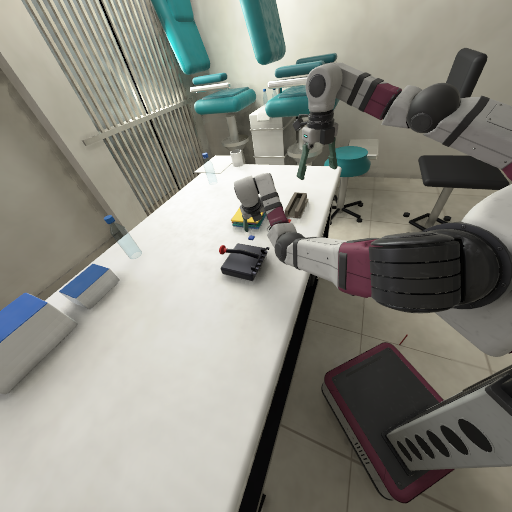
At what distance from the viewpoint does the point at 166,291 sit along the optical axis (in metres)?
0.762

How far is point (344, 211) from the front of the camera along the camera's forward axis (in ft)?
7.047

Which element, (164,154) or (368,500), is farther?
(164,154)

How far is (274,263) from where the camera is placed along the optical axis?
786 millimetres

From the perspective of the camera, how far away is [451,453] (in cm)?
50.0

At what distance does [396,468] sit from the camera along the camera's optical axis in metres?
0.734

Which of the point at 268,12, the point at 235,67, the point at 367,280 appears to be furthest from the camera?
the point at 235,67

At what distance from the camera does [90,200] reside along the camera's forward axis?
81.02 inches

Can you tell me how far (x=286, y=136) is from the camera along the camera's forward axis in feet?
7.568

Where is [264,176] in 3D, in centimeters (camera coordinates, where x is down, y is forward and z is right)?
(-23.2, 62.4, 2.5)

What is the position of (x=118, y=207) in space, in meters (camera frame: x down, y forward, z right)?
(-0.480, 2.117, -1.361)

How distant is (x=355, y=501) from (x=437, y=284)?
1.137m

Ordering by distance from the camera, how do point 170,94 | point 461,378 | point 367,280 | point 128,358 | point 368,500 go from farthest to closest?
1. point 170,94
2. point 461,378
3. point 368,500
4. point 128,358
5. point 367,280

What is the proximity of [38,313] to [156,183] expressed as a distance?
2.195m

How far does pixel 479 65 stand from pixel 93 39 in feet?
9.028

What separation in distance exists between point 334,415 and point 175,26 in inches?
132.37

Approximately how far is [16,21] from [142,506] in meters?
2.486

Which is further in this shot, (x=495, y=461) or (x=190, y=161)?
(x=190, y=161)

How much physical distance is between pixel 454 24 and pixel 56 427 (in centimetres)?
320.4

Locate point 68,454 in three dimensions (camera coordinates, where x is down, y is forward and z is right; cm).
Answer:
(43.3, 46.6, -40.9)

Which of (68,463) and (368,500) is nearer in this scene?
(68,463)

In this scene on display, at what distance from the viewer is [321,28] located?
6.387ft

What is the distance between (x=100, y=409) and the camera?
0.521m
